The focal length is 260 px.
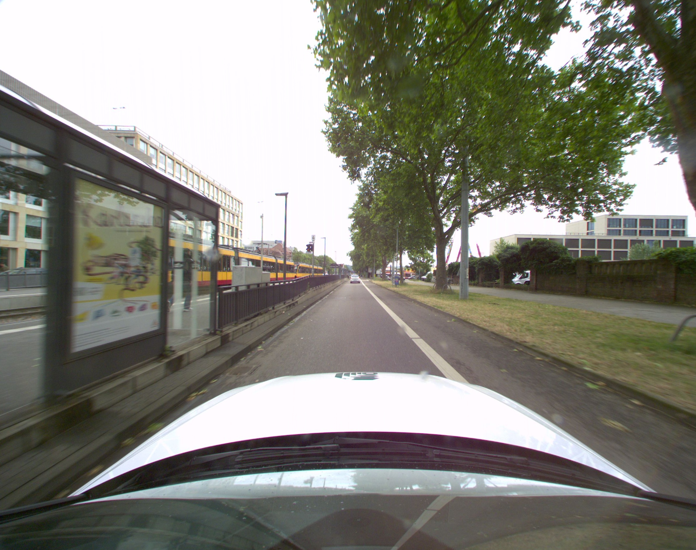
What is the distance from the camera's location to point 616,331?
656 centimetres

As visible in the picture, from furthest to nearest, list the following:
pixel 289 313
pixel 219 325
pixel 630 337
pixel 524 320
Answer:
pixel 289 313 → pixel 524 320 → pixel 630 337 → pixel 219 325

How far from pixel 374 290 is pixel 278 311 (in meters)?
17.3

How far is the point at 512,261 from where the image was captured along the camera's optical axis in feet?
84.9

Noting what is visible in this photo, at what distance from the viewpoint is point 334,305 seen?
1338cm

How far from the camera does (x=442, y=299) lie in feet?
48.2

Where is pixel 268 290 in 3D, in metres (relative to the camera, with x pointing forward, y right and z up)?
(8.43, -2.72, -0.56)

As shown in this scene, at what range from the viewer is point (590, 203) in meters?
18.1

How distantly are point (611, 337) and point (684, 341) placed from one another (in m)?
1.13

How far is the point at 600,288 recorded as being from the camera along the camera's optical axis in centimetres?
1641

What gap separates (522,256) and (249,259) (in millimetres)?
25907

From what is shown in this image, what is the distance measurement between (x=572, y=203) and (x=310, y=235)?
17.3m

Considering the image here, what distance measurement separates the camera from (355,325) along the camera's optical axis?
788cm

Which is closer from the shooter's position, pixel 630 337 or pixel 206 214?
pixel 206 214

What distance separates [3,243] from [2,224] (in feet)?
28.1

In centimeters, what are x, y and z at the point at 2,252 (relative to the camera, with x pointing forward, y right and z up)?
(3058, -4114, 240)

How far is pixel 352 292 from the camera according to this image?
2296 centimetres

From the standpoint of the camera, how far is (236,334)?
578 cm

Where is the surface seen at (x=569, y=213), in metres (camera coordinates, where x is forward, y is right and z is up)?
(16.80, 13.99, 3.82)

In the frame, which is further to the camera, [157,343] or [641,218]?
[641,218]

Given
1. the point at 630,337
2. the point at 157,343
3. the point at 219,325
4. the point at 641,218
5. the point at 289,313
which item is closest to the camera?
the point at 157,343

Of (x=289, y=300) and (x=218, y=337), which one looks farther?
(x=289, y=300)

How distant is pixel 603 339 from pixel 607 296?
14.1 m
